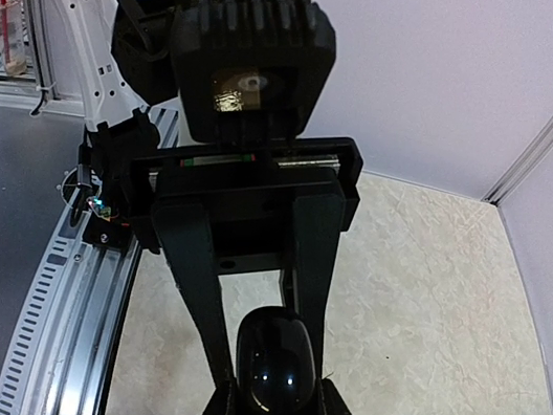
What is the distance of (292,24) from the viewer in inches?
2.60

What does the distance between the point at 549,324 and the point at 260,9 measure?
0.750 m

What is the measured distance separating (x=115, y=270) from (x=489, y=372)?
58.6 cm

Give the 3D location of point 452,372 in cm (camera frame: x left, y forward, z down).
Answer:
(-26.5, 45.2, 24.6)

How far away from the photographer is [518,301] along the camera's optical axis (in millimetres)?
567

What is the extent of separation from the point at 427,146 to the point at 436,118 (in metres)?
0.070

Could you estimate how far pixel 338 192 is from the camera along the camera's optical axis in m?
0.129

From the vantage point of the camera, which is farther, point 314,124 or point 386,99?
point 314,124

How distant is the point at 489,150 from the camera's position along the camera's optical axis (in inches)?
26.45

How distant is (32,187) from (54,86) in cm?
24.3

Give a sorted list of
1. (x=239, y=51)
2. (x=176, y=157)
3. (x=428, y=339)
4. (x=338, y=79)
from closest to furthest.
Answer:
1. (x=239, y=51)
2. (x=176, y=157)
3. (x=428, y=339)
4. (x=338, y=79)

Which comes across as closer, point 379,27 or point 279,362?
point 279,362

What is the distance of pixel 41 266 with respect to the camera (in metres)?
0.407

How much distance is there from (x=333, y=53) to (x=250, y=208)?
0.076m

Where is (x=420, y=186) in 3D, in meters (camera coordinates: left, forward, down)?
(-0.295, 0.693, -0.044)

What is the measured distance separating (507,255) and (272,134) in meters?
0.733

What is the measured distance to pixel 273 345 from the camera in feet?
0.283

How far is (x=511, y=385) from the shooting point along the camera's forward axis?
45.3cm

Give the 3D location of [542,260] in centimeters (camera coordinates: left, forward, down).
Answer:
(-54.2, 58.5, 10.6)

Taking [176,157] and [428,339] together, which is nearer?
[176,157]

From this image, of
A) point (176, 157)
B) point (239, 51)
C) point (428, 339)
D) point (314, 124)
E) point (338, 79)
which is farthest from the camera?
point (314, 124)

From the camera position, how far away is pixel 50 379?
12.83 inches

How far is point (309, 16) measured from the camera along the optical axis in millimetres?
66
